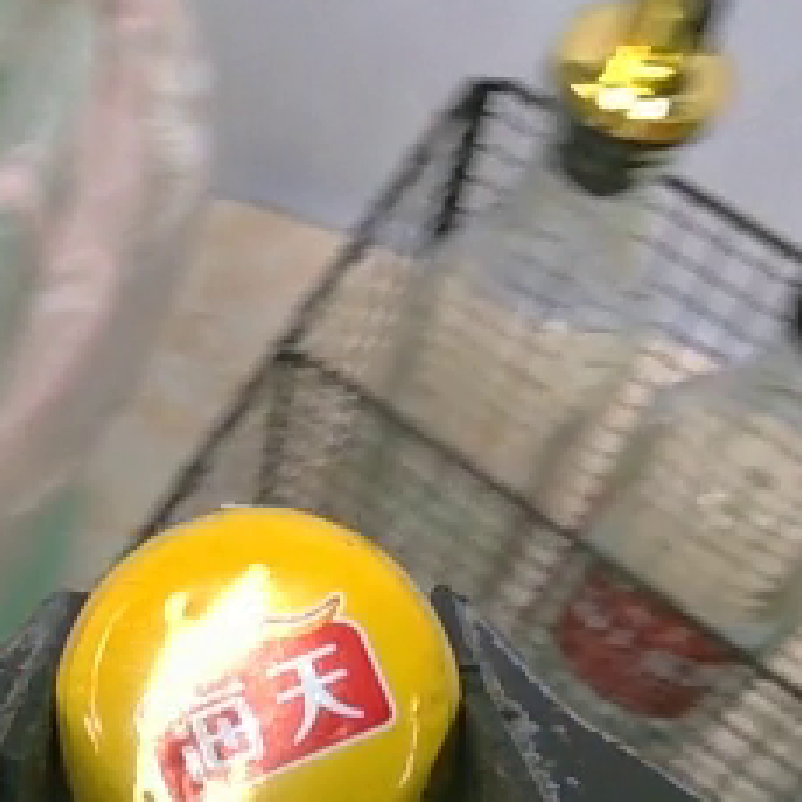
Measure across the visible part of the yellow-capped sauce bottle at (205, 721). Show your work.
Physical span ≈ 3.1 cm
Edges: (58, 690), (431, 771)
Apparent span = √((431 - 58)² + (771 - 690)²) = 382 px
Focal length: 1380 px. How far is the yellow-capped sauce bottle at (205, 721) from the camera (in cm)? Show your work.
Depth = focal length · physical span / apparent span = 1380 · 3.1 / 382 = 11.2 cm
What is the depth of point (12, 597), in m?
0.442
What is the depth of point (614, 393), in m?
0.340
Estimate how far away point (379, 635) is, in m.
0.109
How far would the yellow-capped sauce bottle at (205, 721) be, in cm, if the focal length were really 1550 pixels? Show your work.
Depth = focal length · physical span / apparent span = 1550 · 3.1 / 382 = 12.6 cm
